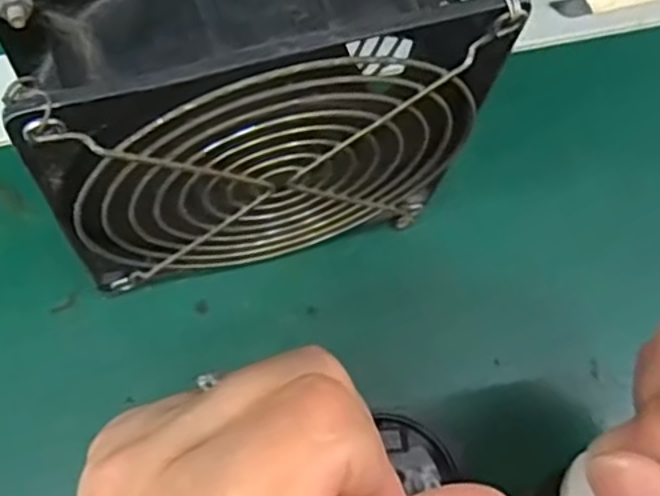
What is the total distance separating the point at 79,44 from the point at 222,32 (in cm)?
3.9

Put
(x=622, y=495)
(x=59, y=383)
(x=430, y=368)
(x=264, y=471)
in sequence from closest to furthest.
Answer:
(x=264, y=471), (x=622, y=495), (x=59, y=383), (x=430, y=368)

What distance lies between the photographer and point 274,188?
210 mm

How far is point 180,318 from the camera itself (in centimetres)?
25.7

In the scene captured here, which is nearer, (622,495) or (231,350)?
(622,495)

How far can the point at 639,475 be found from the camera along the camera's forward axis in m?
0.151

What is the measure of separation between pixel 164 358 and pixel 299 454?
13.4cm

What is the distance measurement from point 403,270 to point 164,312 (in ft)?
0.291

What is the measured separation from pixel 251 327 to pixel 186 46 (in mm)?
121

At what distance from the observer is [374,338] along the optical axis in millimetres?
270

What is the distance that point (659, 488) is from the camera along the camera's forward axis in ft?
0.490

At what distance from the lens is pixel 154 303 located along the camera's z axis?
257 mm

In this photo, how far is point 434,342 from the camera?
277 mm

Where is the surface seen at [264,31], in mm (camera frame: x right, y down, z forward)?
(-14, -47, 159)

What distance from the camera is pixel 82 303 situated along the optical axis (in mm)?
254

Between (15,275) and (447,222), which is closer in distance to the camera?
(15,275)

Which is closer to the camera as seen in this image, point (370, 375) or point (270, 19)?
point (270, 19)

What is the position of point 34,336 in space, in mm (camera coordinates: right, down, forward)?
(-100, 30, 247)

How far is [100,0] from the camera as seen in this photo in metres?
0.170

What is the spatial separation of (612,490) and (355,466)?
56 millimetres

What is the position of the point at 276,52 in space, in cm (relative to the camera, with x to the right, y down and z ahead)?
(-1.1, -4.1, 15.6)

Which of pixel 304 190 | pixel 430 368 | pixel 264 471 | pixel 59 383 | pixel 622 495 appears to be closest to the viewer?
pixel 264 471

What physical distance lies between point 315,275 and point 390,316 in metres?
0.032
